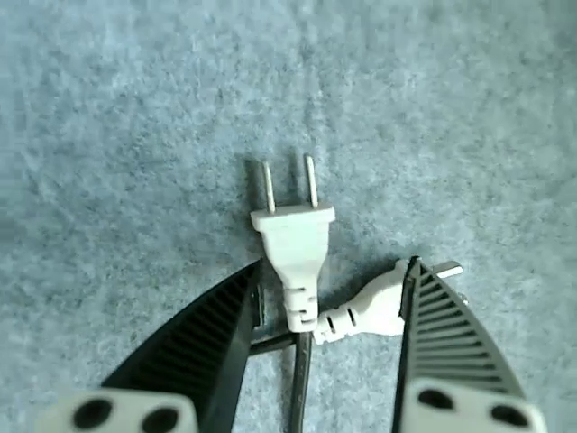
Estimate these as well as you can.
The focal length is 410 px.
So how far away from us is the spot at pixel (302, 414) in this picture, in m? About 0.145 m from the camera.
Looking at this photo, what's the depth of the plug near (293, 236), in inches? 4.5 in from the camera.
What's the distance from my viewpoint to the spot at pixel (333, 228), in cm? I'd estimate 13.1 cm.
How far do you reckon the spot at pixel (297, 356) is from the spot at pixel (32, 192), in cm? My estimate is 9.3 cm.
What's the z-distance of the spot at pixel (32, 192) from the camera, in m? Maybe 0.112 m.
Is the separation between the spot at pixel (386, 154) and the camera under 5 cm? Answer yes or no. No
